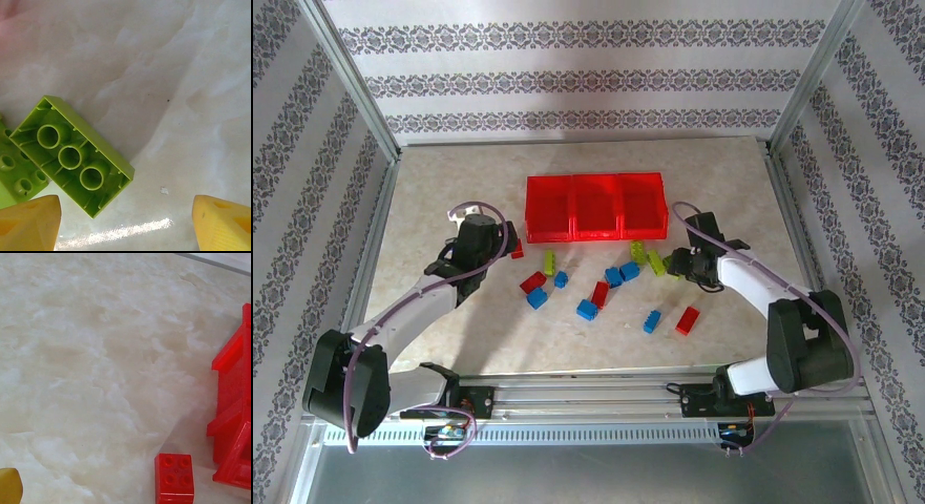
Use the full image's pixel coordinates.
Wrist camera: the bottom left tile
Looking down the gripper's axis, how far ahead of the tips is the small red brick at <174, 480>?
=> The small red brick at <174, 480>: 84 mm.
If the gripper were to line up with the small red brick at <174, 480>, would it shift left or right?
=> Right, as far as I can tell.
